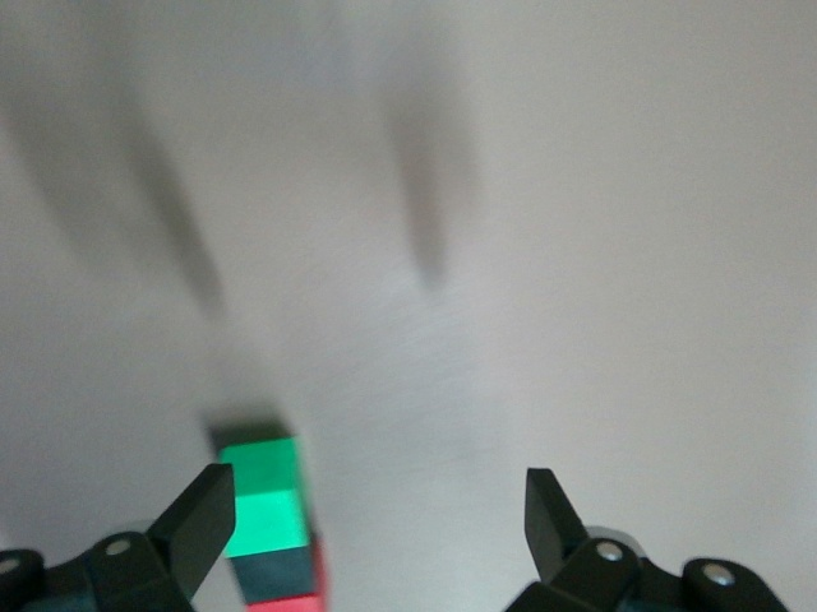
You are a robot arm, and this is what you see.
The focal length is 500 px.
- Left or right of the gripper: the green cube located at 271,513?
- I'm going with left.
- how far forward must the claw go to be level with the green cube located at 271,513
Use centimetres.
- 4.0 centimetres.
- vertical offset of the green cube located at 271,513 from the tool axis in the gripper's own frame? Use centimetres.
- Go 2.6 centimetres down.
